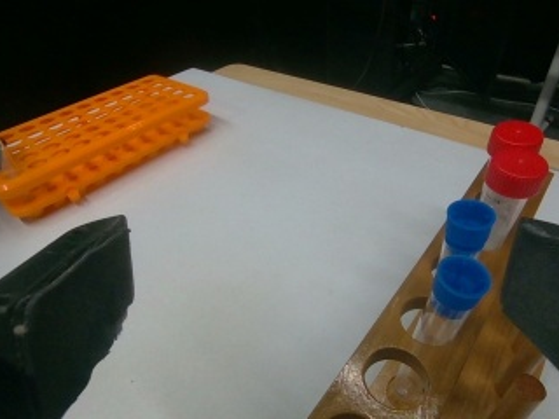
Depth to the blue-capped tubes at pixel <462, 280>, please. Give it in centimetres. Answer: 12.6 centimetres
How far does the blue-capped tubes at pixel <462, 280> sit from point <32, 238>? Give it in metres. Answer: 0.359 metres
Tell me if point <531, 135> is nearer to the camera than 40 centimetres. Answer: yep
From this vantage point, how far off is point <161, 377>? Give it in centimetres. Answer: 23.2 centimetres
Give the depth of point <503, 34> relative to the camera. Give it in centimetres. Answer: 139.9 centimetres
